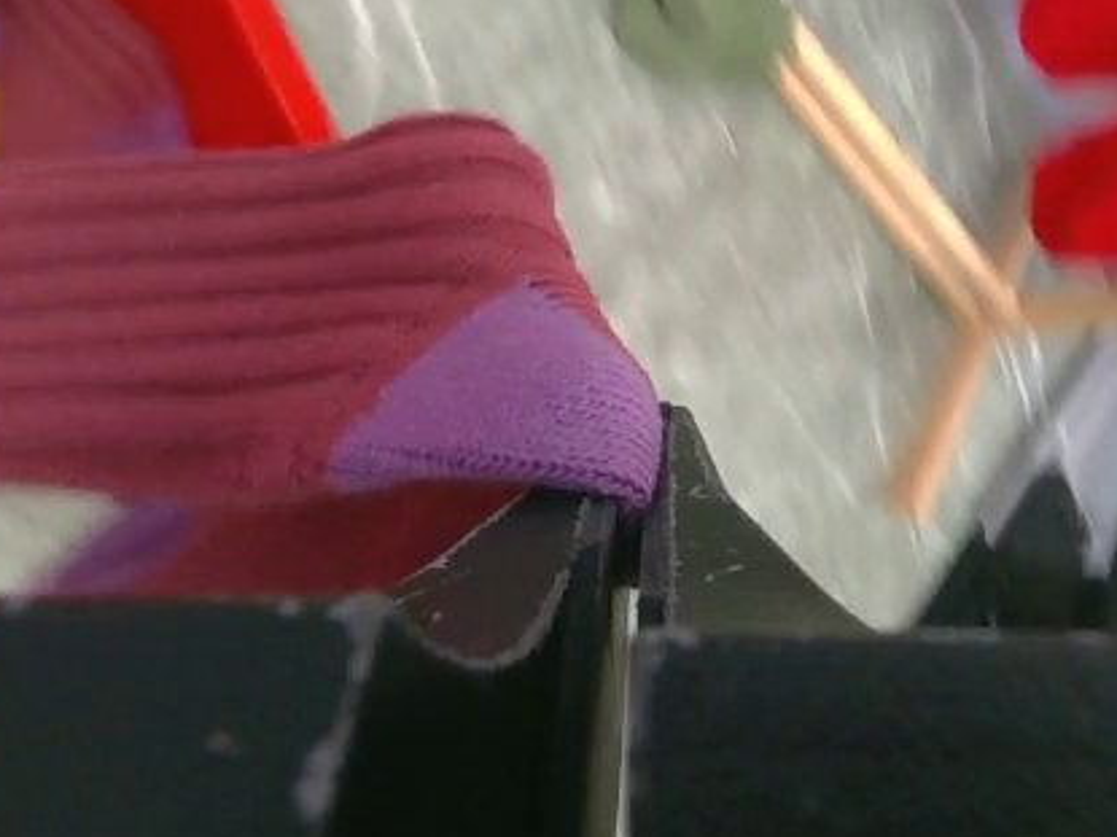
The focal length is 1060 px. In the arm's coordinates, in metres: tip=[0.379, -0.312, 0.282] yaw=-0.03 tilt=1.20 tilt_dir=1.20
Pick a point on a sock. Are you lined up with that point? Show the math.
Sock: at (248, 326)
Where the gripper would land if it went straight down: (160, 462)
Offset right in the picture ≈ -0.050 m (as if seen from straight overhead; perspective puts the point's pixel right of the landing spot)
Offset up in the picture ≈ 0.010 m
Picture right, in the arm's axes = (cos(yaw), sin(yaw)) = (cos(-0.03), sin(-0.03)) = (1.000, -0.030)
Picture up, in the arm's axes = (-sin(yaw), cos(yaw)) = (0.030, 1.000)
Move = offset right × picture right + offset up × picture up = -0.050 × (1.000, -0.030) + 0.010 × (0.030, 1.000) = (-0.050, 0.011) m
New position = tip + move = (0.379, -0.312) + (-0.050, 0.011) = (0.329, -0.301) m
Length of the move = √((-0.050)² + 0.011²) = 0.051 m
Lined up (within 0.02 m)? 0.051 ≥ 0.02, so no
